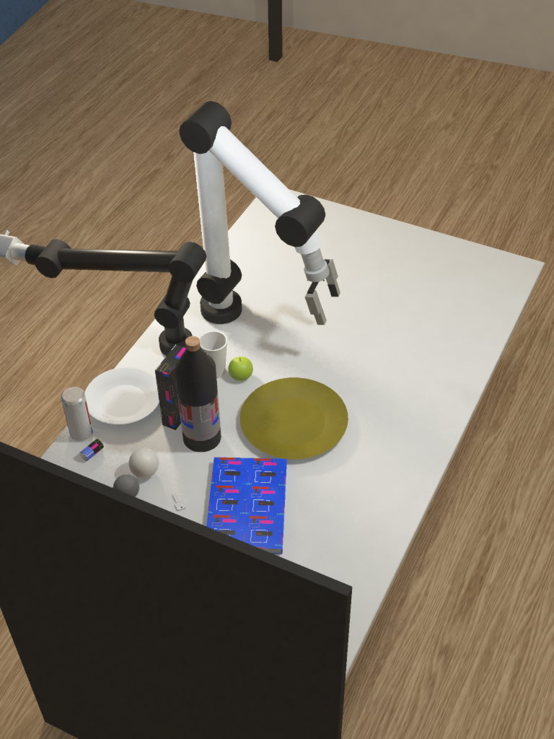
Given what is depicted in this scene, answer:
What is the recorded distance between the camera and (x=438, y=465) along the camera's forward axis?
2.31 meters

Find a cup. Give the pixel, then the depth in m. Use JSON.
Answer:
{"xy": [216, 349], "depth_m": 2.424}

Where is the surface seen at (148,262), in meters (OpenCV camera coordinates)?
(-0.294, -0.245, 2.362)

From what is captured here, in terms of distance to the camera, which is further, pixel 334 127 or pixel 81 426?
pixel 334 127

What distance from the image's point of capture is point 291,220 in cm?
225.1

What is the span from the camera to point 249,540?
7.076ft

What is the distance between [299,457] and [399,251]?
0.79 m

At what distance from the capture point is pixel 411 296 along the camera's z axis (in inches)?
106.31

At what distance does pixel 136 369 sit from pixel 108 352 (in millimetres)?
1370

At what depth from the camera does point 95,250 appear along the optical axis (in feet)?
7.92

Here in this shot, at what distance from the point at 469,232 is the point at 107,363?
1.61 m

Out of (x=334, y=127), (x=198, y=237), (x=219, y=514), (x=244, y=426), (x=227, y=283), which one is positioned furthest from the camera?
(x=334, y=127)

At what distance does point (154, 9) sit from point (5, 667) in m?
3.91

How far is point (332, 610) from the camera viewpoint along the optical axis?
67.70 inches

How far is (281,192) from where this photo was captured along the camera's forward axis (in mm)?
2266

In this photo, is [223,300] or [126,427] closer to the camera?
[126,427]

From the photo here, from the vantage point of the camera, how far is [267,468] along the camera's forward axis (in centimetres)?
228.7

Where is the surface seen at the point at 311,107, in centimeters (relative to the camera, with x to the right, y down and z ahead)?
(16.8, -125.4, 496.0)

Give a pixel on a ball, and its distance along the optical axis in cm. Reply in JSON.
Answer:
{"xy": [143, 462], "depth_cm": 225.1}
